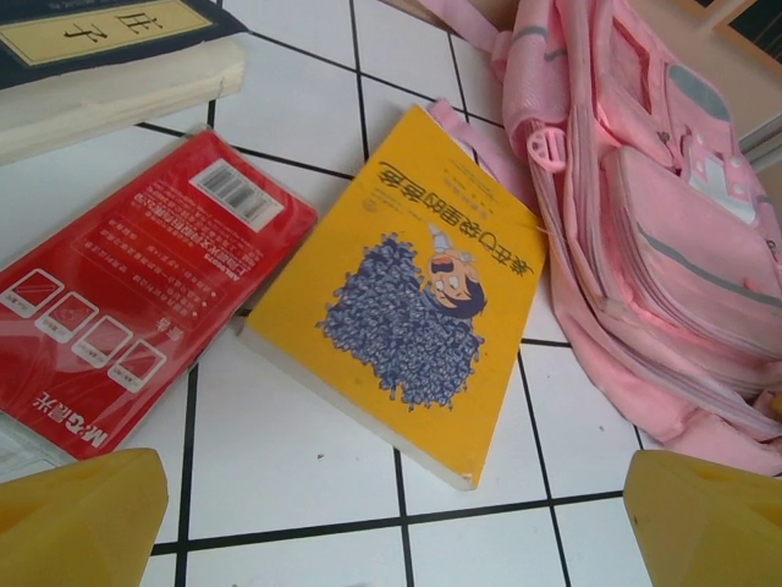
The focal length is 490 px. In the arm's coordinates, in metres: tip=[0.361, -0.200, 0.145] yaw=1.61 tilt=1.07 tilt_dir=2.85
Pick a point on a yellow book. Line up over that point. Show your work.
Yellow book: at (397, 311)
Where the gripper would land: (226, 522)
Gap right in the picture ≈ 0.070 m
Gap up in the picture ≈ 0.107 m
Picture right, in the arm's axes = (cos(yaw), sin(yaw)) = (cos(1.61), sin(1.61)) = (-0.039, 0.999)
Picture up, in the arm's axes = (-sin(yaw), cos(yaw)) = (-0.999, -0.039)
Move = gap right × picture right + gap up × picture up = 0.070 × (-0.039, 0.999) + 0.107 × (-0.999, -0.039) = (-0.110, 0.066) m
Goal = tip + move = (0.361, -0.200) + (-0.110, 0.066) = (0.251, -0.134) m
Length of the move = √((-0.110)² + 0.066²) = 0.128 m
Already lined up (within 0.02 m)? 0.128 ≥ 0.02, so no
